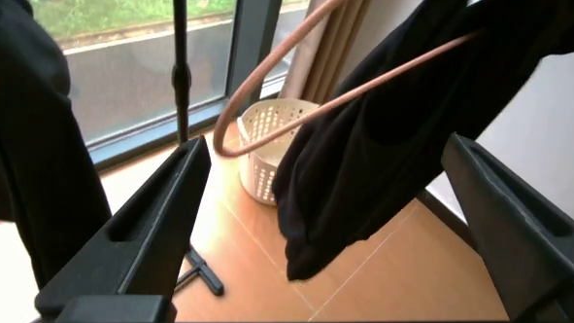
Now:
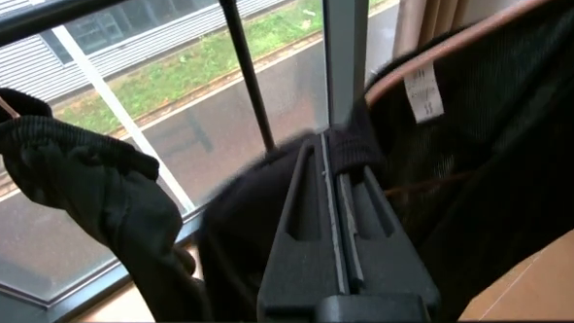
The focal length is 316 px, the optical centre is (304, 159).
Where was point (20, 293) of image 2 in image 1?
out of view
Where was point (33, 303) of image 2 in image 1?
out of view
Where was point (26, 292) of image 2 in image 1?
out of view
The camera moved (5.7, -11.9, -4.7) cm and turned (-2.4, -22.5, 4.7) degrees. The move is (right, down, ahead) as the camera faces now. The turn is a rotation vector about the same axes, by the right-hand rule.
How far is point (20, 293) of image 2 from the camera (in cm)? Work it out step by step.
Same point in image 1: out of view, so can't triangulate
Depth by eye ~ 115.8 cm
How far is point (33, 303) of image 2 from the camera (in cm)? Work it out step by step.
Same point in image 1: out of view, so can't triangulate
Depth by eye ~ 119.4 cm
